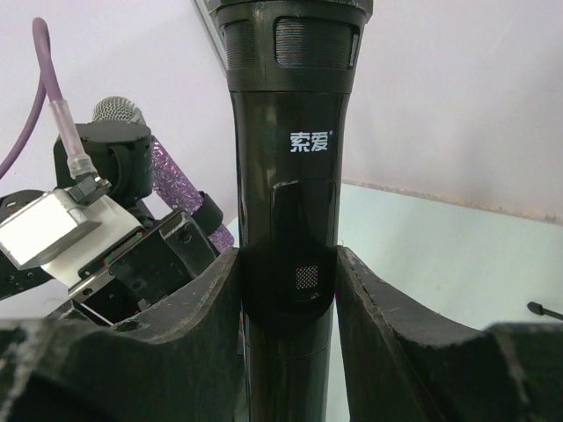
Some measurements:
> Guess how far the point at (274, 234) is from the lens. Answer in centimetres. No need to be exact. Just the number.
12
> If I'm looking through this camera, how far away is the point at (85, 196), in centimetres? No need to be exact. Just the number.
21
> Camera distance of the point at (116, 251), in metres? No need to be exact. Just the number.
0.24
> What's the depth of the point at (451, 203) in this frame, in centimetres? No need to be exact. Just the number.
74
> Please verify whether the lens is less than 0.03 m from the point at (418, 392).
nope
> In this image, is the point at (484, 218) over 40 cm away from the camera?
yep
